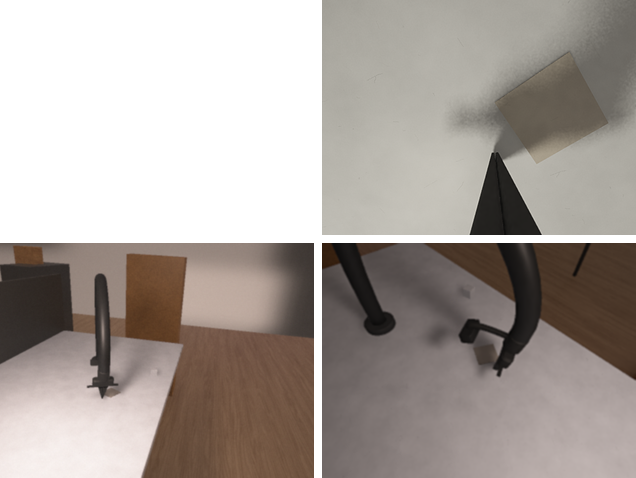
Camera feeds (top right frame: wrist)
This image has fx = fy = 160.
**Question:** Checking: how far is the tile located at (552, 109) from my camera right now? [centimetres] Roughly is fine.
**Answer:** 12 centimetres

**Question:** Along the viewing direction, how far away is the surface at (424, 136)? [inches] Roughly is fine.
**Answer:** 5 inches

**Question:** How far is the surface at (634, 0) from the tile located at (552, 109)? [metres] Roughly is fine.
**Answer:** 0.08 metres

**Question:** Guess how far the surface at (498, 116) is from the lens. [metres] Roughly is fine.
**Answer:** 0.12 metres

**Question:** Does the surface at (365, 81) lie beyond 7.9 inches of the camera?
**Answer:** nope

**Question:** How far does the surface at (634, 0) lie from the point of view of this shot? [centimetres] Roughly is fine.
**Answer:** 10 centimetres

